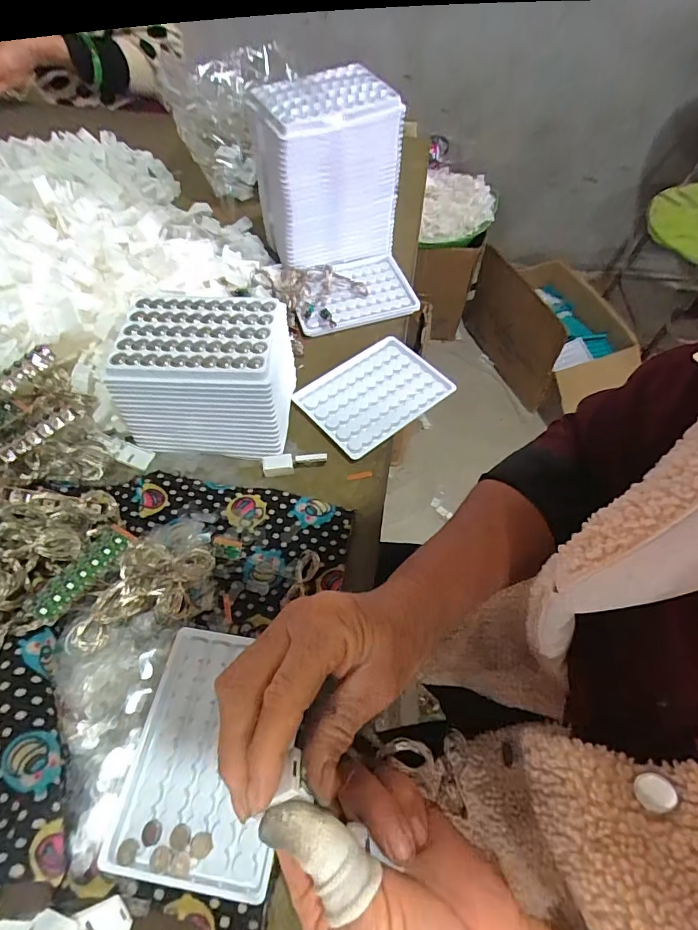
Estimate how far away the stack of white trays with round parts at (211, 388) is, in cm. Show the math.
Endpoints: (103, 377), (296, 377)
Real span ≈ 16.5 cm
Span in pixels = 296 - 103 = 193 px
Focal length ≈ 460 px
Distance = focal length × real span / span in pixels = 460 × 16.5 / 193 = 39.3 cm
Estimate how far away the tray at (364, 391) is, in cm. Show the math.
Endpoints: (320, 429), (422, 358)
Real span ≈ 12.1 cm
Span in pixels = √((422 - 320)² + (429 - 358)²) = 124 px
Distance = focal length × real span / span in pixels = 460 × 12.1 / 124 = 44.9 cm
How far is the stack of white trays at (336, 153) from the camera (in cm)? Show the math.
Endpoints: (328, 69), (328, 265)
Real span ≈ 21.4 cm
Span in pixels = 265 - 69 = 196 px
Distance = focal length × real span / span in pixels = 460 × 21.4 / 196 = 50.2 cm
